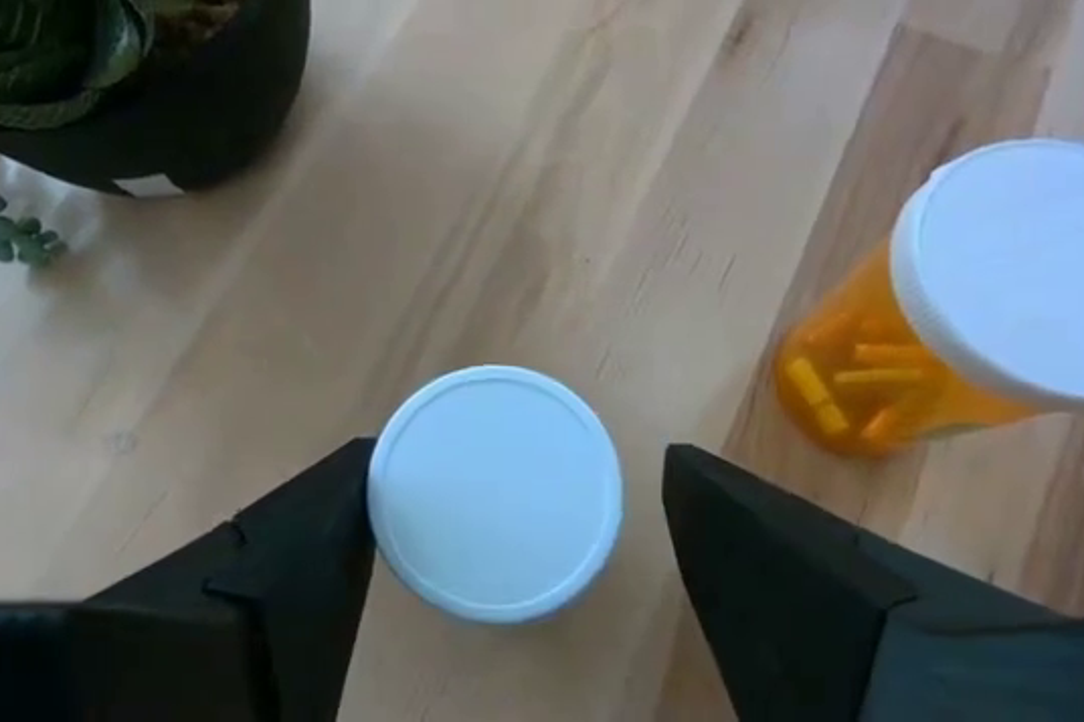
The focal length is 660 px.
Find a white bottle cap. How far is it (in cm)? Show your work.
Pixel: (496, 488)
Edges: (495, 367), (495, 621)
Span in the image = 621 − 367 = 254 px
Actual span ≈ 3.6 cm
Depth = focal length × actual span / span in the image = 660 × 3.6 / 254 = 9.4 cm
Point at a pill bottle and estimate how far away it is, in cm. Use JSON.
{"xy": [955, 344], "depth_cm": 9.6}
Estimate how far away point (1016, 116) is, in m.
0.18
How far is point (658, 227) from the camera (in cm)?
17.6
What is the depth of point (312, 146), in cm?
19.0
